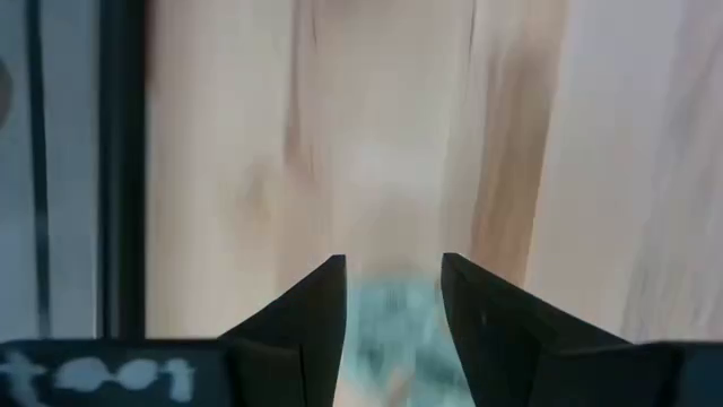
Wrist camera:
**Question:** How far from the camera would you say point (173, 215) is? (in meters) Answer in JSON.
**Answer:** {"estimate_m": 0.221}

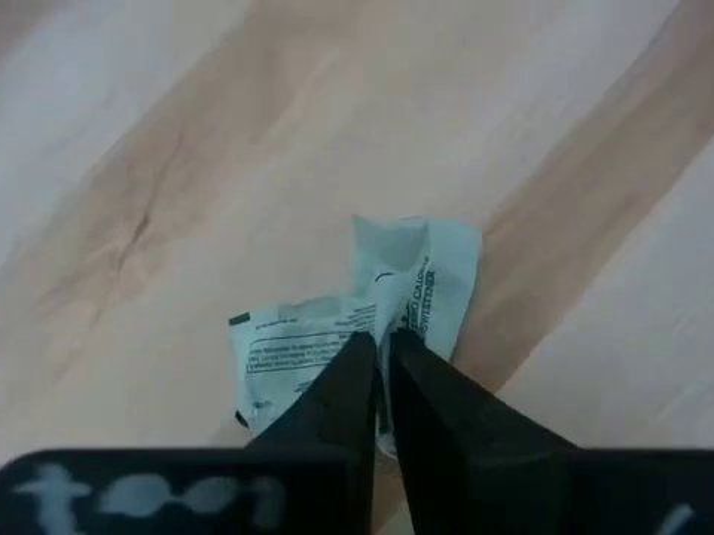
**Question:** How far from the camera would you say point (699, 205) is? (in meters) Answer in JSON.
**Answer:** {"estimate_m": 0.117}

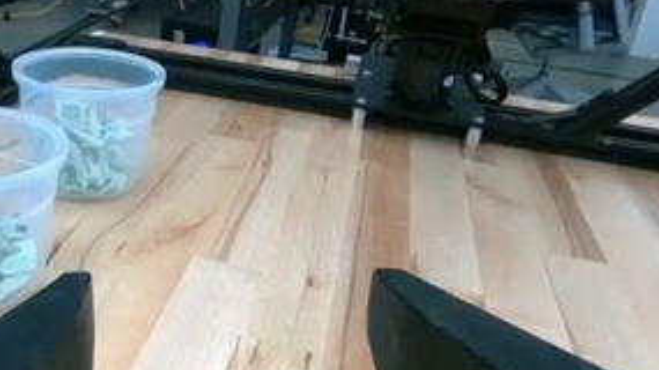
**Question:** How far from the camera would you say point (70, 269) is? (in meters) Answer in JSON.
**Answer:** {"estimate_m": 0.419}

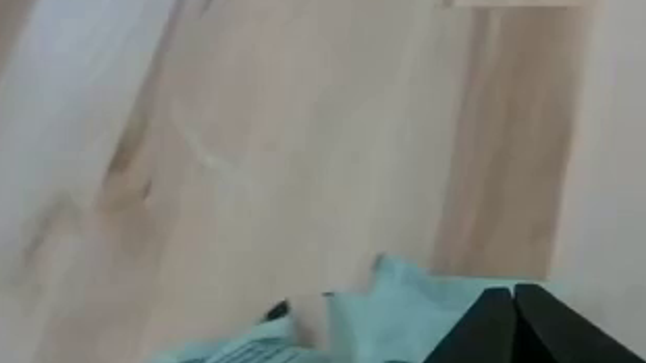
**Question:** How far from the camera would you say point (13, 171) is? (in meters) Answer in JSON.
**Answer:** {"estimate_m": 0.227}

